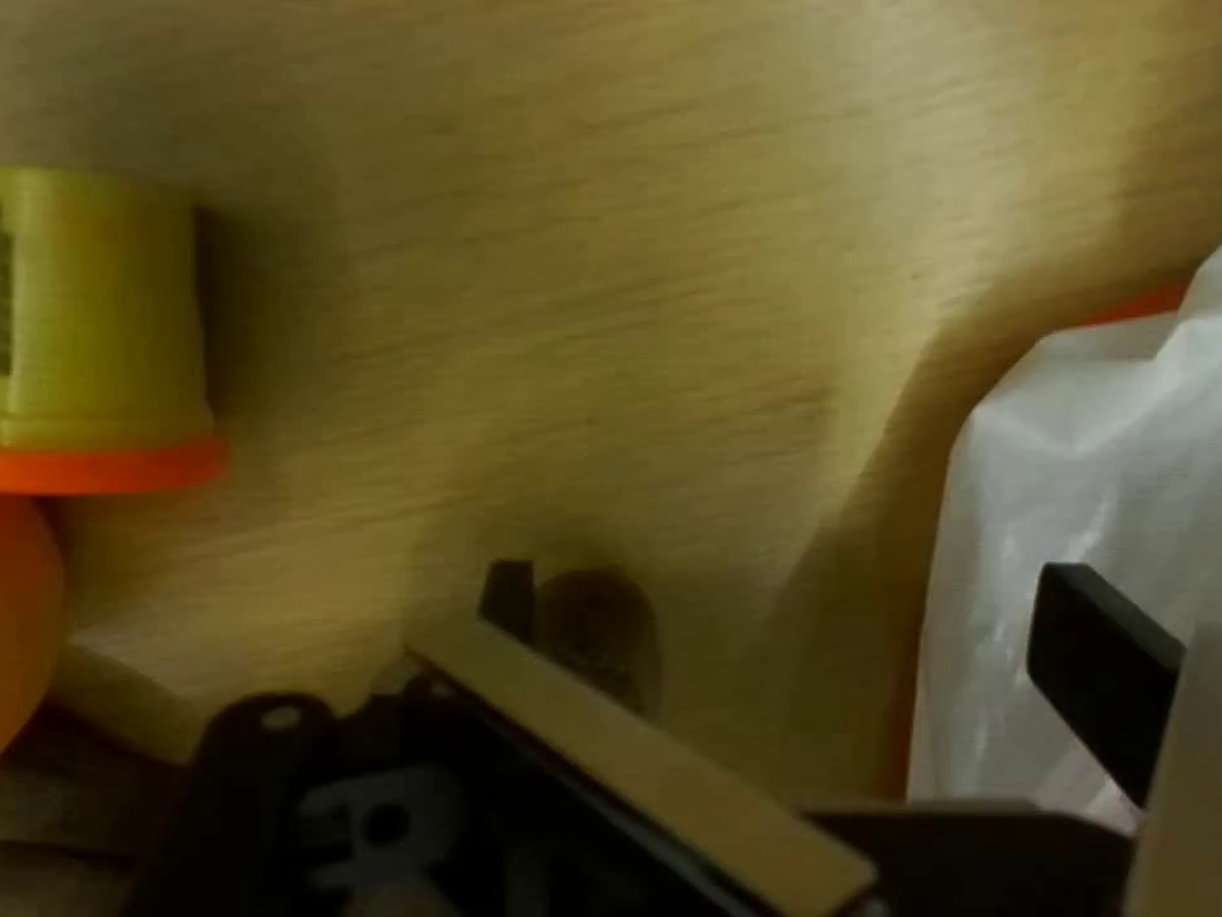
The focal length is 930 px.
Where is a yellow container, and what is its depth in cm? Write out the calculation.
Pixel: (73, 412)
Opposite edges: (73, 172), (73, 493)
Span in the image = 493 - 172 = 321 px
True span ~ 5.3 cm
Distance = focal length * true span / span in the image = 930 * 5.3 / 321 = 15.4 cm
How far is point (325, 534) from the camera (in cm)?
22.0
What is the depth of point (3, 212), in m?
0.153
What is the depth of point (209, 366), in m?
0.206
